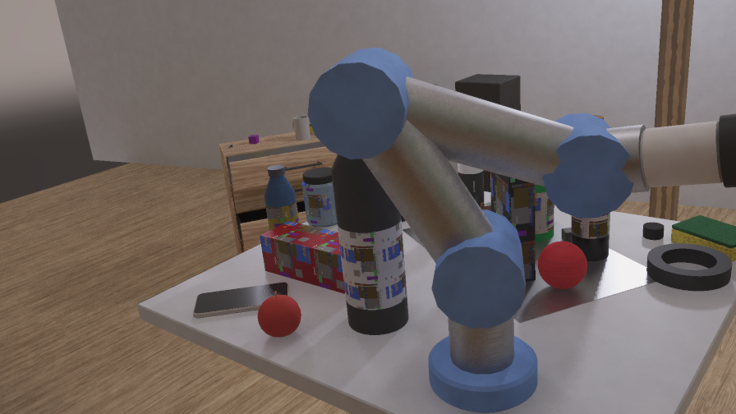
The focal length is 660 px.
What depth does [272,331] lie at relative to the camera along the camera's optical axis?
2.989 ft

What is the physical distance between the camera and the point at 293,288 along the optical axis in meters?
1.074

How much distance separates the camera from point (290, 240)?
1091 millimetres

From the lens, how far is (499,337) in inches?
29.05

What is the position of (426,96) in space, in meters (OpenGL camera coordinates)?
(0.061, 0.115, -0.684)

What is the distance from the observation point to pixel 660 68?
98.12 inches

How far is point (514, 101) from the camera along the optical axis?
2732mm

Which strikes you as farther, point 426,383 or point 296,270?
point 296,270

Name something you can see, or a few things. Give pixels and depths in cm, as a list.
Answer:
- bottle (370, 250): 87.2 cm
- box (304, 255): 106.8 cm
- phone (236, 300): 103.6 cm

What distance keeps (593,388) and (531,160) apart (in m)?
0.277

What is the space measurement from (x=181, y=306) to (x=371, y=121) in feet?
1.822

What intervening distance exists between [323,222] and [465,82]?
1.579 meters

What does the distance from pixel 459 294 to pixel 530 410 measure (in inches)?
6.42

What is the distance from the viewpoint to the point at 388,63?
67.1 centimetres

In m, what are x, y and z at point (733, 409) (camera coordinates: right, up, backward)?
(1.139, -0.630, -2.049)

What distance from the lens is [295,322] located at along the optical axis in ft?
3.010

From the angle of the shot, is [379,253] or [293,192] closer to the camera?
[379,253]

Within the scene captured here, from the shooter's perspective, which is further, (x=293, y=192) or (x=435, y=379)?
(x=293, y=192)
